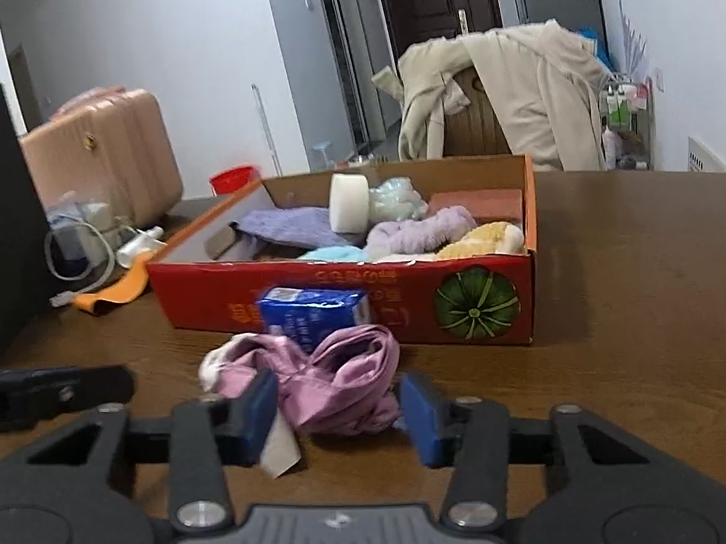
**Question:** Moving straight from the camera at a steady speed, which of the white roll at (350, 190) or the blue tissue pack at (305, 316) would be reached later? Format: JSON
**Answer:** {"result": "the white roll"}

**Question:** If the items were listed from top to bottom as they appear in the image, would the blue tissue pack at (305, 316) come after the white roll at (350, 190)? Format: JSON
**Answer:** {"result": "yes"}

**Question:** For a time-of-flight sensor at the lens, would the blue tissue pack at (305, 316) or the white roll at (350, 190) return its echo later? Answer the blue tissue pack at (305, 316) or the white roll at (350, 190). Format: JSON
**Answer:** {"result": "the white roll"}

